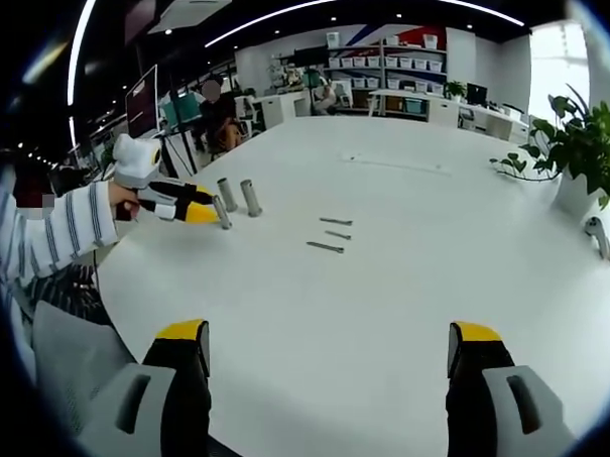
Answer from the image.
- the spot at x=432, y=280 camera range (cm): 21.6
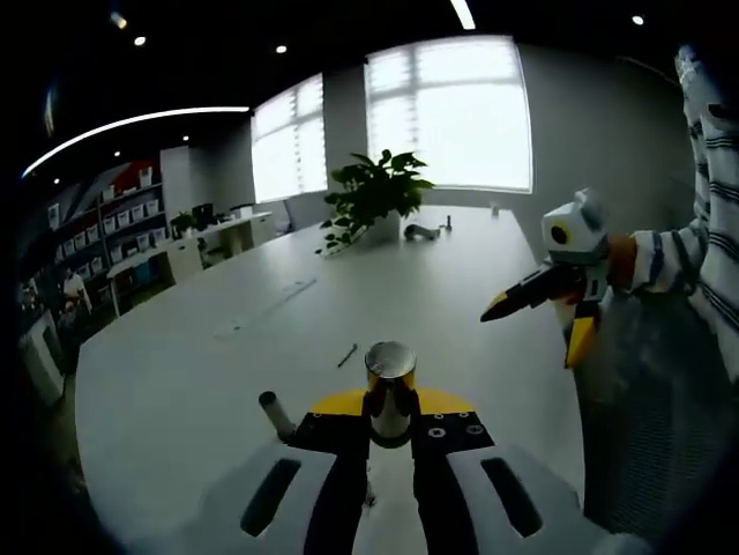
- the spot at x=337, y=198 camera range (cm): 85.5
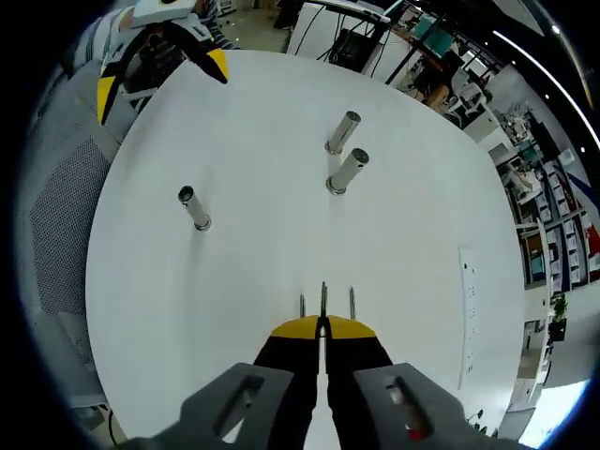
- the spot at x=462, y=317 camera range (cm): 25.1
